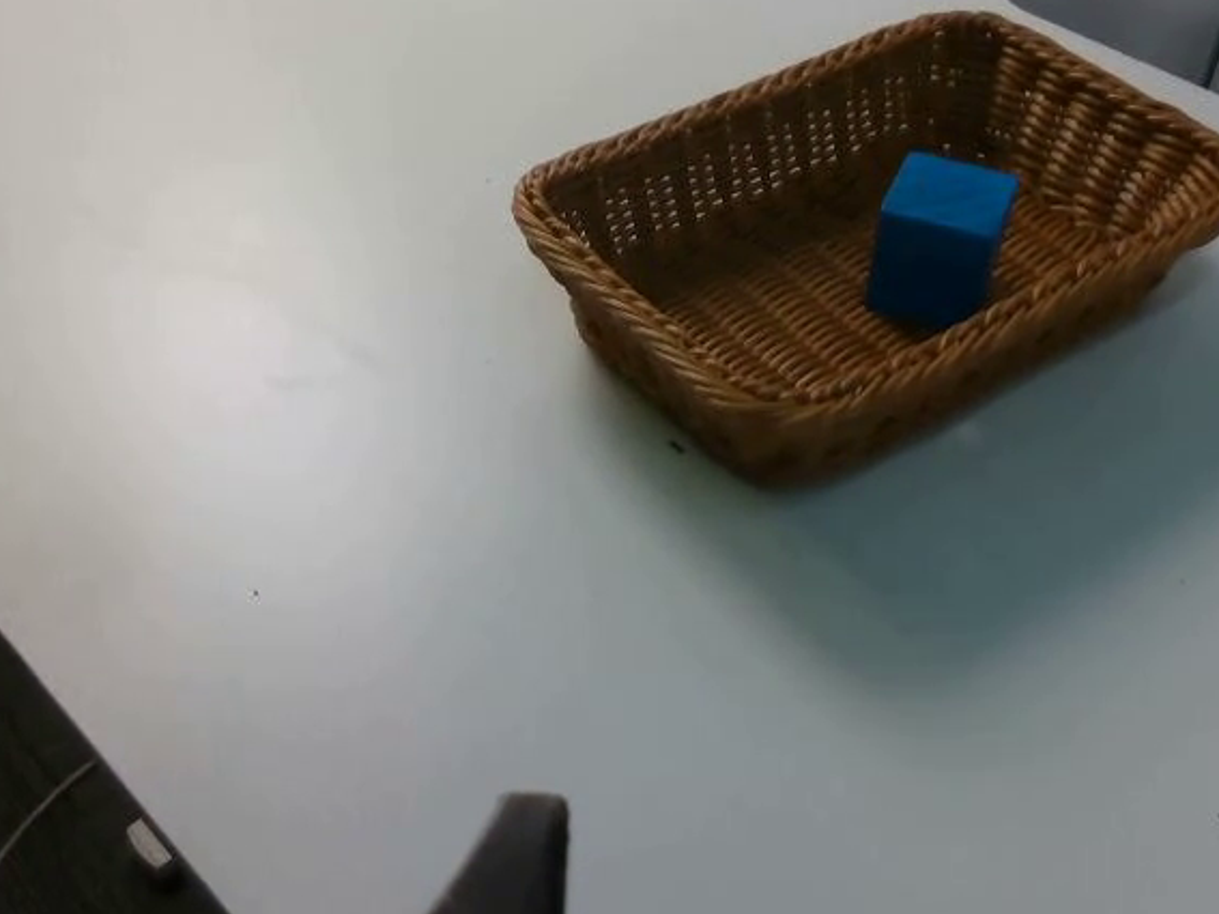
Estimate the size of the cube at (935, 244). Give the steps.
Real size ≈ 6.9 cm
Opposite edges: (913, 325), (959, 161)
Apparent size = √((959 − 913)² + (325 − 161)²) = 170 px
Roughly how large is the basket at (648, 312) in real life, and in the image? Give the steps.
Real size ≈ 27.8 cm
Opposite edges: (600, 359), (1171, 105)
Apparent size = √((1171 − 600)² + (359 − 105)²) = 625 px
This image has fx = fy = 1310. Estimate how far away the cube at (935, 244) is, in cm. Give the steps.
Depth = focal length × real size ÷ apparent size = 1310 × 6.9 ÷ 170 = 53.2 cm
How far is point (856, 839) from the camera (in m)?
0.411
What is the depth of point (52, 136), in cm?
67.0
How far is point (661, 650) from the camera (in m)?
0.459
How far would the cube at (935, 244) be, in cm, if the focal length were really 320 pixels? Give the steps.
Depth = focal length × real size ÷ apparent size = 320 × 6.9 ÷ 170 = 13.0 cm
